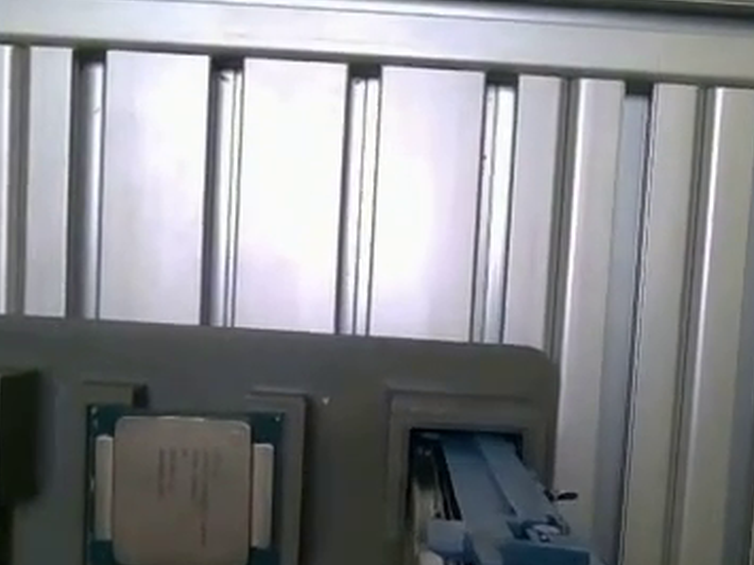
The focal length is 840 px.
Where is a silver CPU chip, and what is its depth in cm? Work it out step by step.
Position in the image: (183, 468)
Edges: (113, 493), (251, 493)
Span in the image = 251 - 113 = 138 px
Physical span ≈ 3.7 cm
Depth = focal length · physical span / span in the image = 840 · 3.7 / 138 = 22.5 cm
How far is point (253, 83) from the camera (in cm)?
23.5
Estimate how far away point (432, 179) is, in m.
0.239
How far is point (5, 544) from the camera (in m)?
0.232
